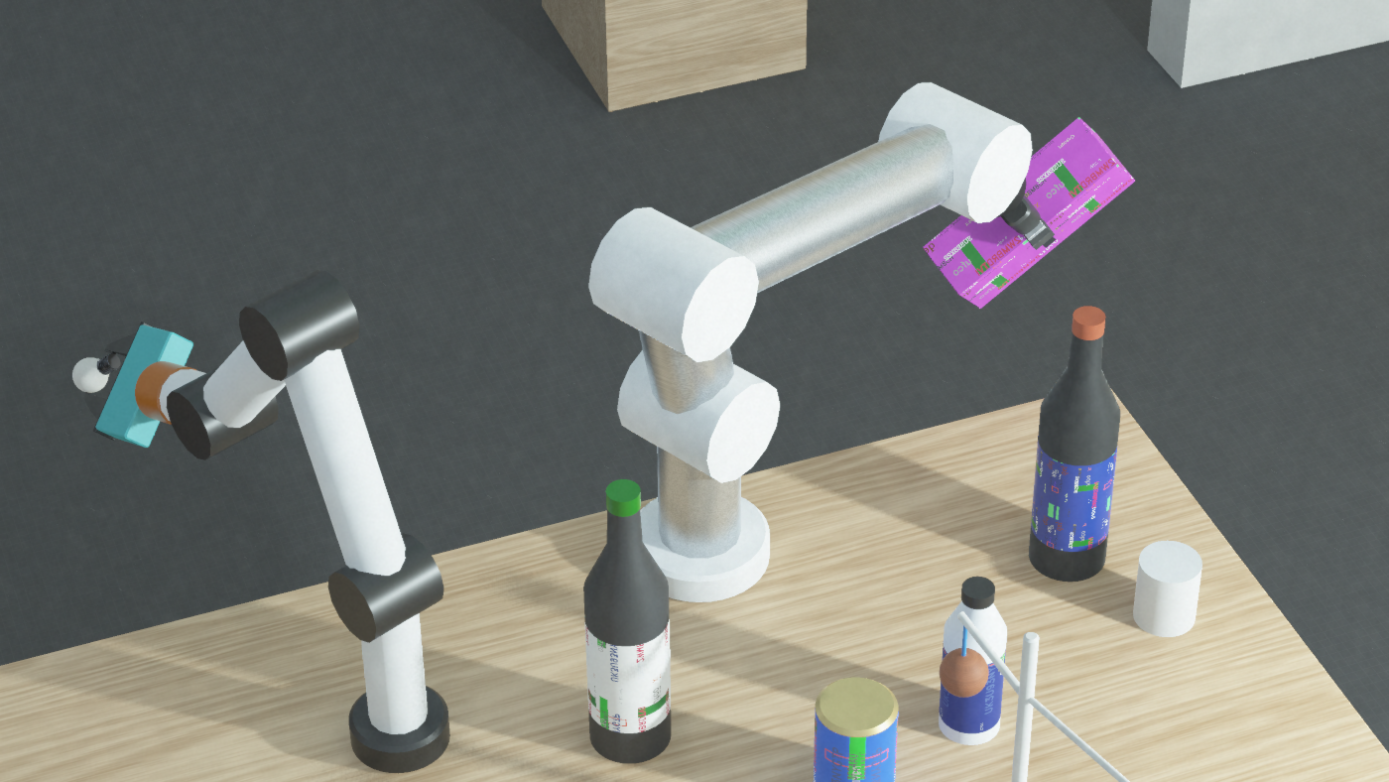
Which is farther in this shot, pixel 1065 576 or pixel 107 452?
pixel 107 452

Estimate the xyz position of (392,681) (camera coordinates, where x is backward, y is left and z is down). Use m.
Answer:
(-2.799, 0.272, 0.261)

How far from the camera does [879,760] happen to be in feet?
9.070

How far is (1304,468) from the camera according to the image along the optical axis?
14.039 feet

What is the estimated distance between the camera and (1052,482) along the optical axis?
9.755 feet

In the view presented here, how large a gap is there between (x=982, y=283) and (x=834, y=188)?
16.04 inches

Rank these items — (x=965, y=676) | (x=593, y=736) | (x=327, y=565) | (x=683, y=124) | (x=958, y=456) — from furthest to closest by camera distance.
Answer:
(x=683, y=124), (x=327, y=565), (x=958, y=456), (x=593, y=736), (x=965, y=676)

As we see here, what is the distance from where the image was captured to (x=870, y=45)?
5.103m

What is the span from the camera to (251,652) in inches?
117.17

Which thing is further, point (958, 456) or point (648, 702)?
point (958, 456)

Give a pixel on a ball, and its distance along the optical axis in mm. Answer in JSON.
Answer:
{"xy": [963, 673], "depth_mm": 2671}

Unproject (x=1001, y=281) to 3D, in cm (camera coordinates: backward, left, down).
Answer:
(-331.5, -32.7, -11.7)

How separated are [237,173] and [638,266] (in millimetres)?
2167

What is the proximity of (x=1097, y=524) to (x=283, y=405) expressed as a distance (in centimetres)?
170.6

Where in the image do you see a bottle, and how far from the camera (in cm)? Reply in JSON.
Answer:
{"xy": [627, 638], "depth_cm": 275.8}

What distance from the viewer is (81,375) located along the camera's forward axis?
9.989ft

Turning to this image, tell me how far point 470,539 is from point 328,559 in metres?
0.191

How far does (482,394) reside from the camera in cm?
441.7

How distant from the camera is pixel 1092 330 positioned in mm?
2873
